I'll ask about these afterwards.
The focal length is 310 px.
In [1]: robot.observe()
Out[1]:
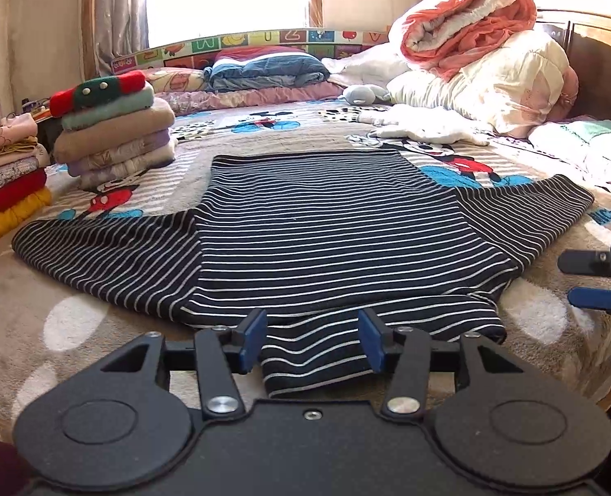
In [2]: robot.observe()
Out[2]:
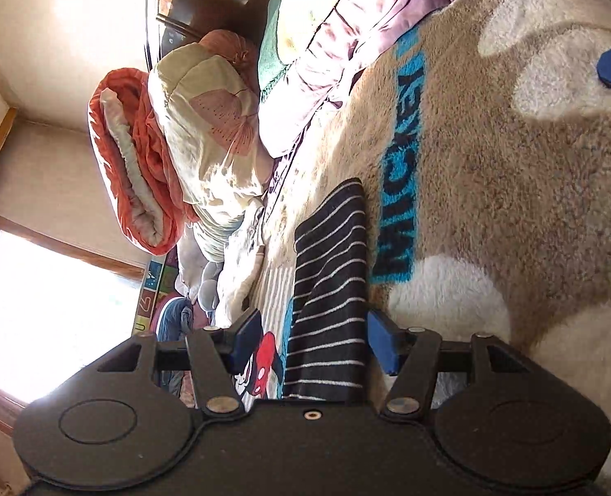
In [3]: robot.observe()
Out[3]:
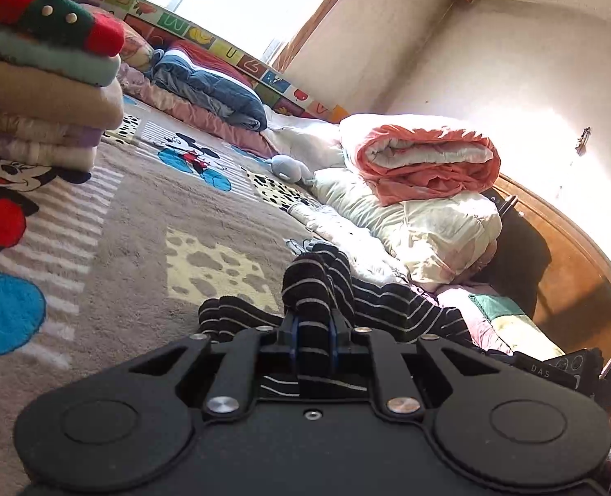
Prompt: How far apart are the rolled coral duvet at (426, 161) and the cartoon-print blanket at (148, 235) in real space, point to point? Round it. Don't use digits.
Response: Ninety-one centimetres.

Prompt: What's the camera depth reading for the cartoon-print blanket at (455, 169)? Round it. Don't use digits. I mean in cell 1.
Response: Forty-four centimetres.

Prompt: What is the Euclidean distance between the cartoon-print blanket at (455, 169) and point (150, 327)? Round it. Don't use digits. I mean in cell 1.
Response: Forty-seven centimetres.

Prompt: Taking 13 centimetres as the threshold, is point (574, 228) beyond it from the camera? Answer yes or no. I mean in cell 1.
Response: Yes.

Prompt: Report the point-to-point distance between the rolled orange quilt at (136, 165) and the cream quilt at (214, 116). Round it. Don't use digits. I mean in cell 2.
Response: Thirty-three centimetres.

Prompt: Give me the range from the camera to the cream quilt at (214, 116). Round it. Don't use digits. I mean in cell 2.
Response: Fifty-five centimetres.

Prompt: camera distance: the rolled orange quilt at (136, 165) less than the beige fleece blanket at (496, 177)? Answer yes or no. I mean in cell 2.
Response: No.

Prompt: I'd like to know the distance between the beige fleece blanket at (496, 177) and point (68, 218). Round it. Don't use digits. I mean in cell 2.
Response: Two hundred eleven centimetres.

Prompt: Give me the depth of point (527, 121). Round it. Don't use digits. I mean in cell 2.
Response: Nine centimetres.

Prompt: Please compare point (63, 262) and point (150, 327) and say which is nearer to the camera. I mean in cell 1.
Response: Point (150, 327).

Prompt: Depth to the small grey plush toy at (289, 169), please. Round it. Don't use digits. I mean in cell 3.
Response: One hundred seven centimetres.

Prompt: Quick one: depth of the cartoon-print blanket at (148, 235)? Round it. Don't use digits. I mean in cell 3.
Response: Thirty-two centimetres.

